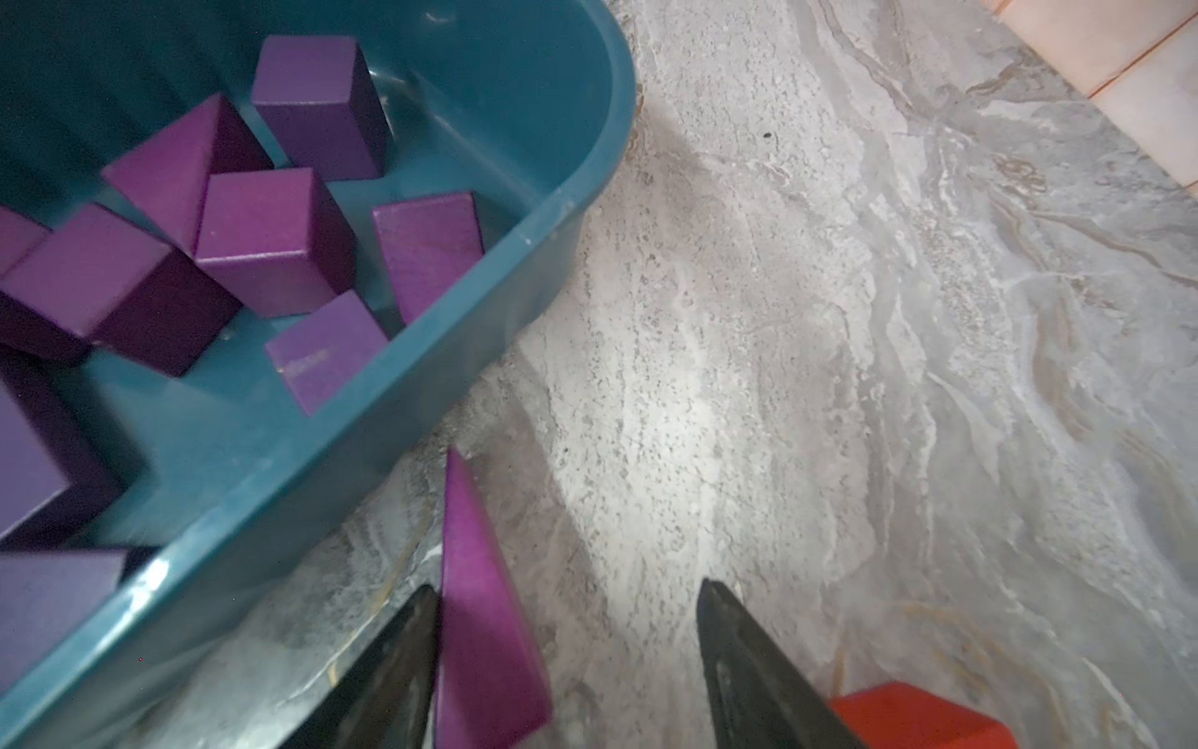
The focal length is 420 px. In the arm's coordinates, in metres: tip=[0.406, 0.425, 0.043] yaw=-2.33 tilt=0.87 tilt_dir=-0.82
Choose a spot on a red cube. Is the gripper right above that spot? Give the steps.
Red cube: pixel (908, 719)
Spot straight below the gripper: (570, 599)
Error right in the image ~ 0.079 m
Error up in the image ~ -0.023 m
Image right, in the arm's axes = (cos(yaw), sin(yaw)) = (cos(-2.33), sin(-2.33)) = (-0.688, -0.725)
Image up, in the arm's axes = (-sin(yaw), cos(yaw)) = (0.725, -0.688)
Move = error right * image right + error up * image up = 0.079 * (-0.688, -0.725) + (-0.023) * (0.725, -0.688) = (-0.071, -0.041) m
Target = tip + move = (0.406, 0.425) + (-0.071, -0.041) = (0.335, 0.384) m
Length of the move = sqrt((-0.071)**2 + (-0.041)**2) = 0.082 m
Lined up (within 0.02 m)? 0.082 >= 0.02, so no
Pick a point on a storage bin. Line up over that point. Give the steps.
Storage bin: pixel (569, 194)
Spot straight below the gripper: (570, 599)
Error right in the image ~ -0.005 m
Error up in the image ~ 0.071 m
Image right, in the arm's axes = (cos(yaw), sin(yaw)) = (cos(-2.33), sin(-2.33)) = (-0.688, -0.725)
Image up, in the arm's axes = (-sin(yaw), cos(yaw)) = (0.725, -0.688)
Move = error right * image right + error up * image up = -0.005 * (-0.688, -0.725) + 0.071 * (0.725, -0.688) = (0.055, -0.045) m
Target = tip + move = (0.406, 0.425) + (0.055, -0.045) = (0.461, 0.380) m
Length of the move = sqrt(0.055**2 + (-0.045)**2) = 0.071 m
Lined up already (within 0.02 m)? 0.071 >= 0.02, so no
